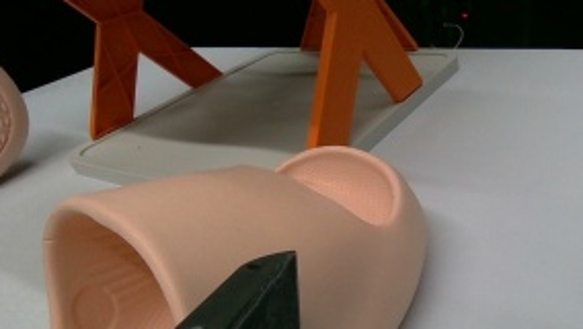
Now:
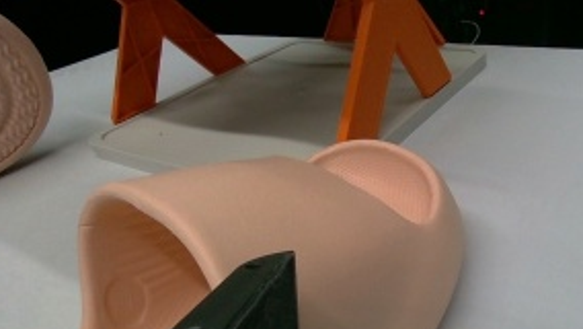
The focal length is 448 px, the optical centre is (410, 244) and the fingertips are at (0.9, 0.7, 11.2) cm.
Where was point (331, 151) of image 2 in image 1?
[298, 158]
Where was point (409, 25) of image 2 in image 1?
[375, 32]
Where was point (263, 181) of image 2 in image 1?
[222, 190]
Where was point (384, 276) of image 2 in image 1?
[342, 277]
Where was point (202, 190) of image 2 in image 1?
[159, 200]
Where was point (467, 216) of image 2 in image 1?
[432, 217]
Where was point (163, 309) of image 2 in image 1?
[132, 317]
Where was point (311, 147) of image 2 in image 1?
[285, 155]
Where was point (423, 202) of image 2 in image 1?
[385, 205]
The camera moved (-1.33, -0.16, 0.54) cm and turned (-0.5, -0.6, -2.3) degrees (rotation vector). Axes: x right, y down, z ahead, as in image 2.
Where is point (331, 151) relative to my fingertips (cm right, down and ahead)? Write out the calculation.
Match in image 1: (298, 158)
Lens distortion: small
With the camera's turn undone = (298, 158) rotated by (0.5, 0.6, 2.3) degrees = (306, 150)
Parallax in x = 306 − 331 = -25 px
Pixels from centre = 306 − 410 = -104 px
Depth = (focal length × move right − pixels from centre × move ahead) ÷ parallax = (448 × (-1.33) − (-104) × 0.54) ÷ (-25) = (-595.84 − (-56.16)) ÷ (-25) = -539.68 ÷ (-25) = 21.6 cm
Right of the camera = (x − centre x) × depth ÷ focal length = (331 − 410) × 21.6 ÷ 448 = -3.8 cm
Down from the camera = (y − centre y) × depth ÷ focal length = (151 − 244) × 21.6 ÷ 448 = -4.5 cm
Offset = (right, down, depth) − fingertips = (-3.8, -4.5, 21.6) − (0.9, 0.7, 11.2) = (-4.7, -5.2, 10.4) cm
If I closed now, would that point be between the fingertips? no
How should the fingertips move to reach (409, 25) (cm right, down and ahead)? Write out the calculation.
Match in image 1: (375, 32)
Lens distortion: small
With the camera's turn undone = (375, 32) rotated by (0.5, 0.6, 2.3) degrees = (388, 26)
Parallax in x = 388 − 409 = -21 px
Pixels from centre = 388 − 410 = -22 px
Depth = (focal length × move right − pixels from centre × move ahead) ÷ parallax = (448 × (-1.33) − (-22) × 0.54) ÷ (-21) = (-595.84 − (-11.88)) ÷ (-21) = -583.96 ÷ (-21) = 27.8 cm
Right of the camera = (x − centre x) × depth ÷ focal length = (409 − 410) × 27.8 ÷ 448 = -0.1 cm
Down from the camera = (y − centre y) × depth ÷ focal length = (25 − 244) × 27.8 ÷ 448 = -13.6 cm
Offset = (right, down, depth) − fingertips = (-0.1, -13.6, 27.8) − (0.9, 0.7, 11.2) = (-1.0, -14.3, 16.6) cm
If I closed now, would that point be between the fingertips? no
